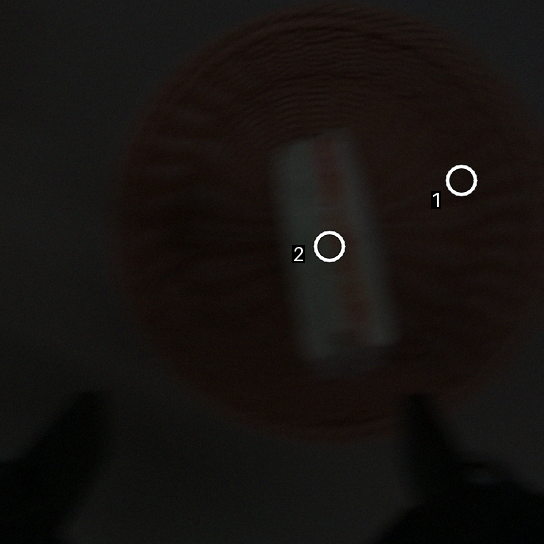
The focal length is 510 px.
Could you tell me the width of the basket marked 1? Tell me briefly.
Close to 28.7 centimeters.
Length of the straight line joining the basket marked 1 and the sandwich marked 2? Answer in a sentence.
They're about 12.6 centimeters apart.
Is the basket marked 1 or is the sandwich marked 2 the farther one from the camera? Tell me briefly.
The basket, by depth.
